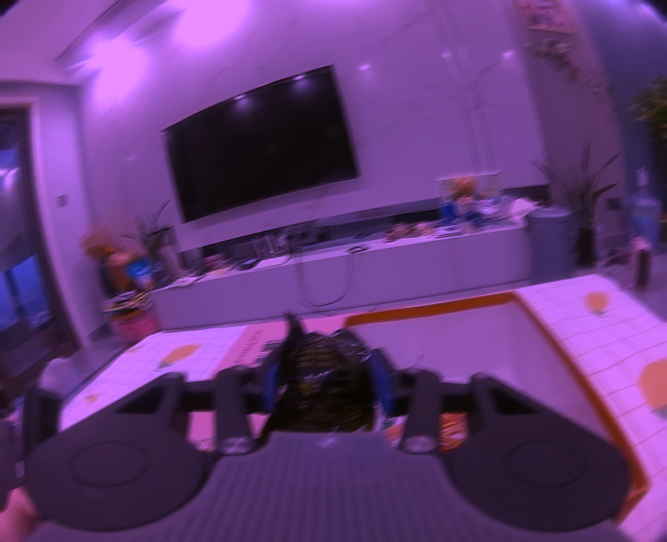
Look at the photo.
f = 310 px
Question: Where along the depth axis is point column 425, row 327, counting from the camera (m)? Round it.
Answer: 0.4 meters

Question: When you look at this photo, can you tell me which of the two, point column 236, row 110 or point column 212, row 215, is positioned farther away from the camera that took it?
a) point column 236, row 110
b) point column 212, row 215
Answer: b

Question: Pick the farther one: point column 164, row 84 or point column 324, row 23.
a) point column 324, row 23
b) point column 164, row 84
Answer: b

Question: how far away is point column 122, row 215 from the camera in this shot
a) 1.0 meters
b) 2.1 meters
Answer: b

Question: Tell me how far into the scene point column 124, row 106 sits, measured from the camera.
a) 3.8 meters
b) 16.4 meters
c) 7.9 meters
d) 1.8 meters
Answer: d

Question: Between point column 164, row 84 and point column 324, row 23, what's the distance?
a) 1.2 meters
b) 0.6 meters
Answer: a

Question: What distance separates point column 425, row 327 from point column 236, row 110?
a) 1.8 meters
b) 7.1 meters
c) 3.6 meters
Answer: a

